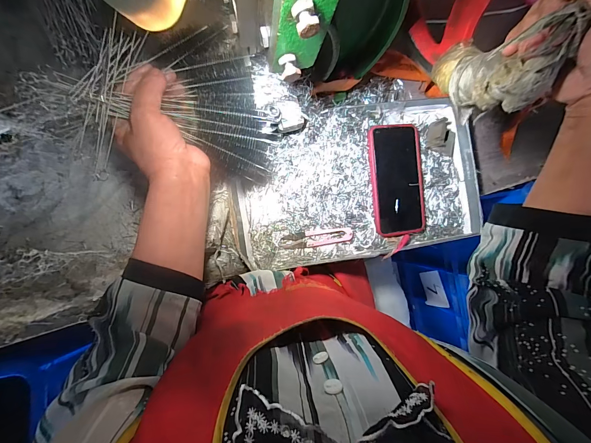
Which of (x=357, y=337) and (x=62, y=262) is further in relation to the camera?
(x=62, y=262)

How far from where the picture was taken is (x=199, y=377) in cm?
21.4

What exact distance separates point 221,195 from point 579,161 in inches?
13.88

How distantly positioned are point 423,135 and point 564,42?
26.8 cm

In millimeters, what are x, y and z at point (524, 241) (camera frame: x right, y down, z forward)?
(212, 18, 270)

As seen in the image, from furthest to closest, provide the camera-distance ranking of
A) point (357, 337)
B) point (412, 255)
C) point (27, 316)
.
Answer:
point (412, 255) → point (27, 316) → point (357, 337)

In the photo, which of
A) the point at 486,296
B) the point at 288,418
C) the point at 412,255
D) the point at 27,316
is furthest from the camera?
the point at 412,255

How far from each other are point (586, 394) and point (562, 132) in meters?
0.19

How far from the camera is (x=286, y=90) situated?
0.35m

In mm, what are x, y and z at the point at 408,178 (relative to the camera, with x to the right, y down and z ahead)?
(168, -64, 435)

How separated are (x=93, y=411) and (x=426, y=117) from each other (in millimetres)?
526

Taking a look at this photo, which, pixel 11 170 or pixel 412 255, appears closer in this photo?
pixel 11 170

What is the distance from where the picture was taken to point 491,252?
30.9 centimetres

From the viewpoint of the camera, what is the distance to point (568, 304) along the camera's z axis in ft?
0.82

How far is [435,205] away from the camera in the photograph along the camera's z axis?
18.04 inches

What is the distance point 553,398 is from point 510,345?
0.06 m

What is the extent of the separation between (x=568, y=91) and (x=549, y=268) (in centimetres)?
14.6

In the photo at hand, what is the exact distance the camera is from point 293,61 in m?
0.23

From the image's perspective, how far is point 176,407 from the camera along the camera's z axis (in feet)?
0.62

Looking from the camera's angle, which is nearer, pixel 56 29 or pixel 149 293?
pixel 149 293

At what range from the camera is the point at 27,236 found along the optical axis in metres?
0.36

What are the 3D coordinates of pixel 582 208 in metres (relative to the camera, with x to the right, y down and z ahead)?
(0.227, -0.011, 0.230)

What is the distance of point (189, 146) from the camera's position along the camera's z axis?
0.936 ft
